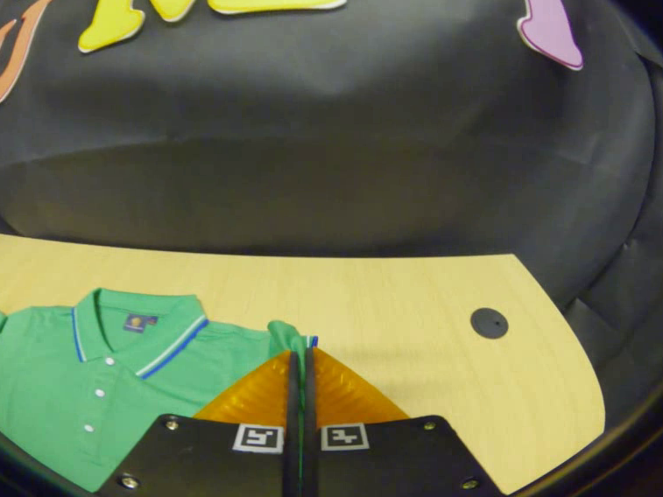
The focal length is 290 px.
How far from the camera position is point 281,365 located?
0.390 ft

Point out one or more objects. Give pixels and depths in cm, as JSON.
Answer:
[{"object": "desk", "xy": [395, 304], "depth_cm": 31.2}]

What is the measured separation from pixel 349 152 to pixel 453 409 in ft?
1.023

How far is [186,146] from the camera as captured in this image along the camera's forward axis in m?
0.253

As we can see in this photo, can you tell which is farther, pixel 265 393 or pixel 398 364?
pixel 398 364

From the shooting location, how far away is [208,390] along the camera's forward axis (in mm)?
200

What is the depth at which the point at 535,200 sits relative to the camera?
0.353 meters

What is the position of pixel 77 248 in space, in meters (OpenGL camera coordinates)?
(-0.406, -0.008, -0.313)

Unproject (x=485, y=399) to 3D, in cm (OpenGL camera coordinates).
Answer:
(15.7, -17.0, -20.9)

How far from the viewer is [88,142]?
22.6 centimetres

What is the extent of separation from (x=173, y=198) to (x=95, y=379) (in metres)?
0.255

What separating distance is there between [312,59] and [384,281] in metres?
0.294

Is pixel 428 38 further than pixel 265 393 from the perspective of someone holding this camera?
Yes

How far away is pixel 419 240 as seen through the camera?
38.0 cm

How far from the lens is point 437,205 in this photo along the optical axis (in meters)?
0.342

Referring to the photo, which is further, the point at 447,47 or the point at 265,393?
the point at 447,47

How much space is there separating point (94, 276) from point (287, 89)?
1.191 ft

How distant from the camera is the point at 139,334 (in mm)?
221
